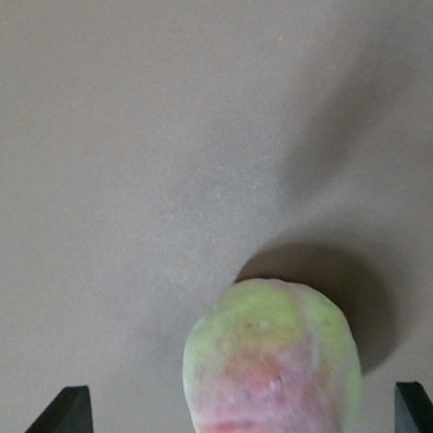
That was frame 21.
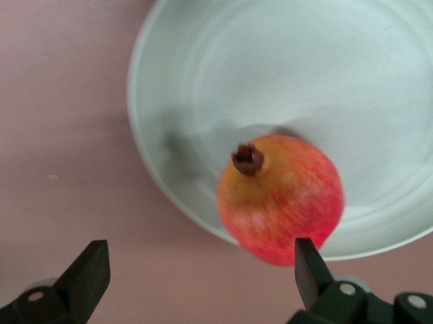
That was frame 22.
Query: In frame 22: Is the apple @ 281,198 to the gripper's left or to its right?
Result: Right.
